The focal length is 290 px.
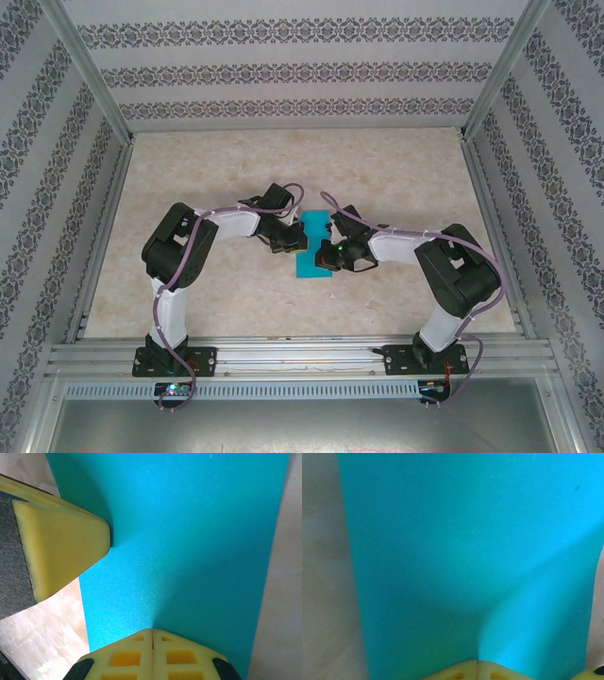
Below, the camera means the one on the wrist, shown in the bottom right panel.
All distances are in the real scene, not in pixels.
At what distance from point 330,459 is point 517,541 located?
0.05m

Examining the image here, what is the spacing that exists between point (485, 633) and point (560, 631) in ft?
0.14

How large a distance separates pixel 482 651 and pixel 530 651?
0.082ft

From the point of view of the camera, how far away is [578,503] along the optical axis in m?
0.10

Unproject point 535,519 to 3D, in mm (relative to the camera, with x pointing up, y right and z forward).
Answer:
(14, 25, 86)

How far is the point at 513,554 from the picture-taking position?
8.5 centimetres

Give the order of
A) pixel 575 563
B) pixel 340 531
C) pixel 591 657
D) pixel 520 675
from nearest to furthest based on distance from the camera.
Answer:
pixel 340 531 → pixel 520 675 → pixel 575 563 → pixel 591 657

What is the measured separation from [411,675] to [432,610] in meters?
0.02

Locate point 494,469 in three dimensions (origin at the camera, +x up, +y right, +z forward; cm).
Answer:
(2.4, 1.0, 7.1)

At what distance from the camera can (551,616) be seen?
10.9 cm

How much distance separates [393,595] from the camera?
0.219 feet

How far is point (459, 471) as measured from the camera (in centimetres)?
6.6

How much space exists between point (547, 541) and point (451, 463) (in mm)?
44

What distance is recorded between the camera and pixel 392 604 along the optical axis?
6.7cm

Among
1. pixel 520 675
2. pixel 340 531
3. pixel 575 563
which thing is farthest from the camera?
pixel 575 563

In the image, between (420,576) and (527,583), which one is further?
(527,583)

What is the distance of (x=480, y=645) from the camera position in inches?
3.55

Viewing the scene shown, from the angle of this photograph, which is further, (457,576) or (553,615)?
(553,615)

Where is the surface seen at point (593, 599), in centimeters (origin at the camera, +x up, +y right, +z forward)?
(-1.5, 6.4, 12.8)

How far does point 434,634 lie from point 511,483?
0.04 meters

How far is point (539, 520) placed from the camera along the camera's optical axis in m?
0.09

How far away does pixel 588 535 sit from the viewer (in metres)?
0.11

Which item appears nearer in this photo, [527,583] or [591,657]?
[527,583]
